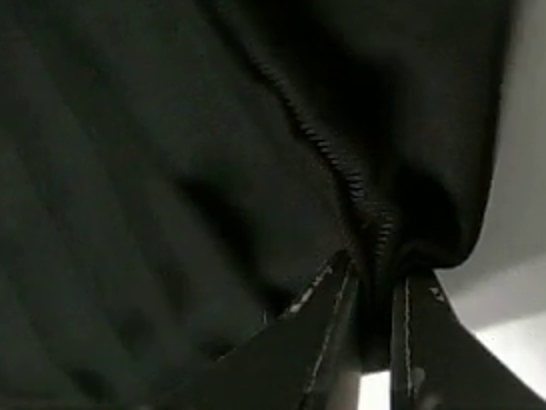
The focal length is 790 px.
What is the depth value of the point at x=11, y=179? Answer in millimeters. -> 279 millimeters
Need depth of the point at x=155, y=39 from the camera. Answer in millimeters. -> 203 millimeters
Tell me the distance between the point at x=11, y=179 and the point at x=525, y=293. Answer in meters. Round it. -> 0.18 meters
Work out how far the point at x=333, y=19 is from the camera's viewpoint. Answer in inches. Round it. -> 6 inches
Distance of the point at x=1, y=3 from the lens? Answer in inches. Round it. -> 10 inches
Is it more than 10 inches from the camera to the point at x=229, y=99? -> No
